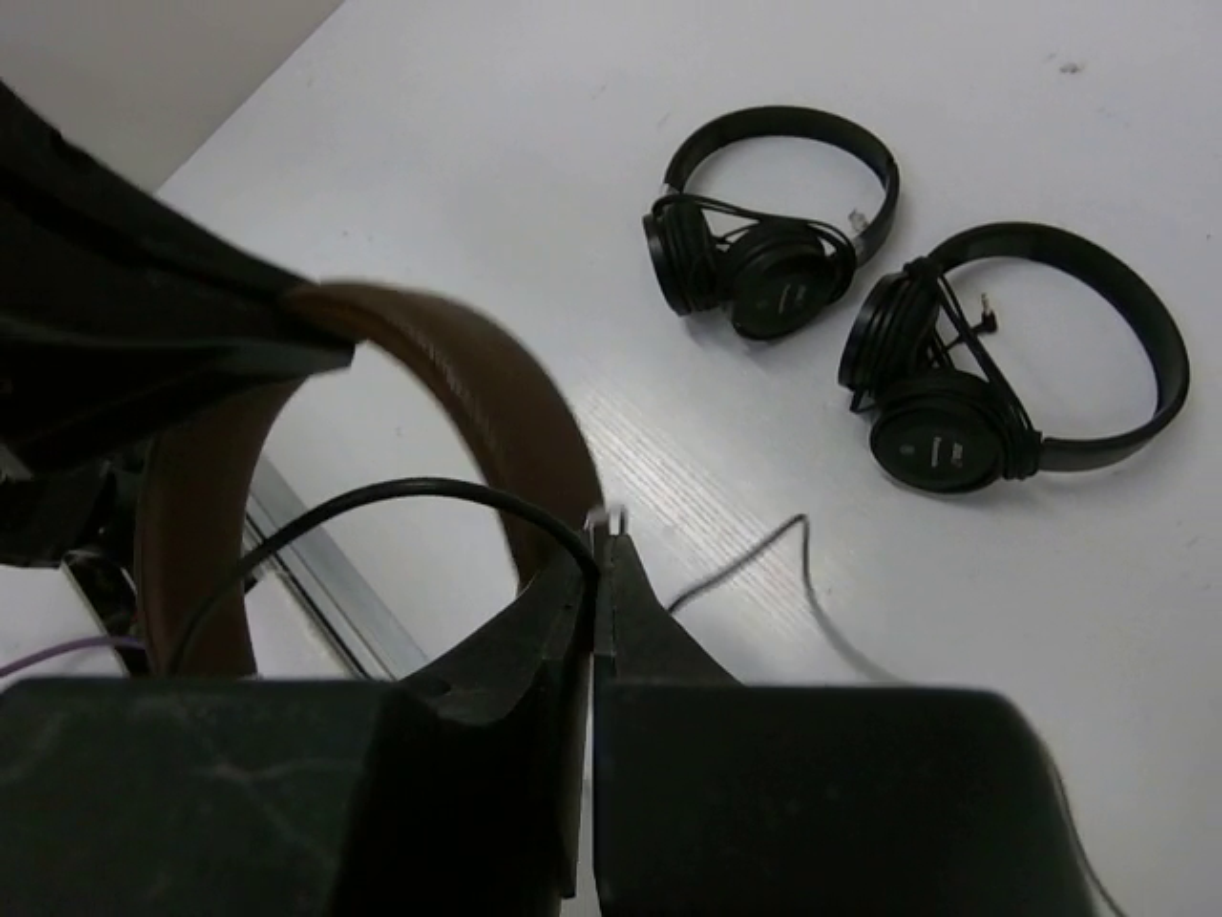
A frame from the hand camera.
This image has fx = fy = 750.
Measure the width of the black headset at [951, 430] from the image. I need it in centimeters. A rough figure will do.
17 centimeters
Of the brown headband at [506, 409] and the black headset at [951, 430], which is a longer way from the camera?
the black headset
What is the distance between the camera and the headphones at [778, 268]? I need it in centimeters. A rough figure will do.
41 centimeters
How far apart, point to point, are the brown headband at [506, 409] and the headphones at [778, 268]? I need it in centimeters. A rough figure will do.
29 centimeters
